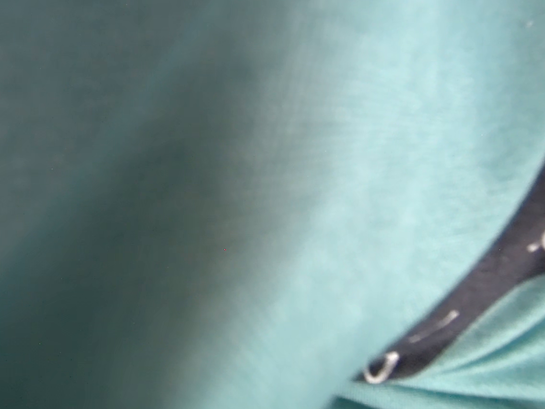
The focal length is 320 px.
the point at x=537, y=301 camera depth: 9.7 cm
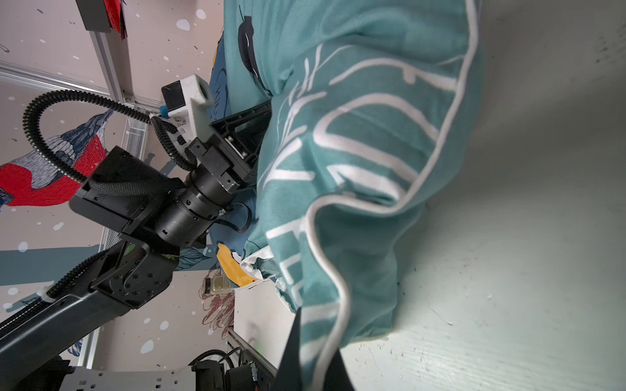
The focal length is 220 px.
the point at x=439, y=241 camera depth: 19.6 cm
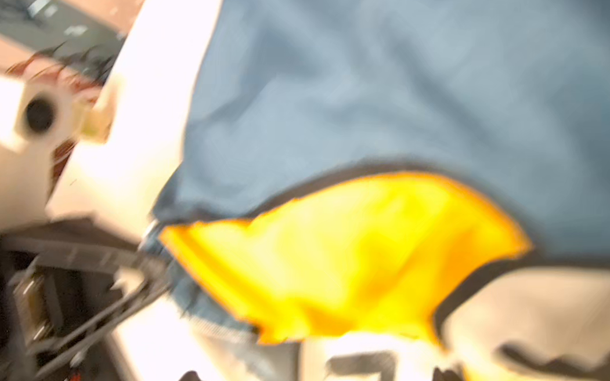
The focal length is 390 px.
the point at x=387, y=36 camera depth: 12.2 cm
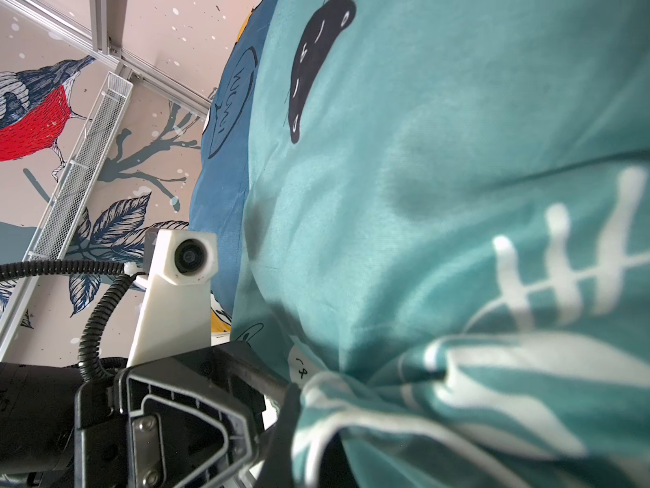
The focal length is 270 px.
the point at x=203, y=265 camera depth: 16.3 cm
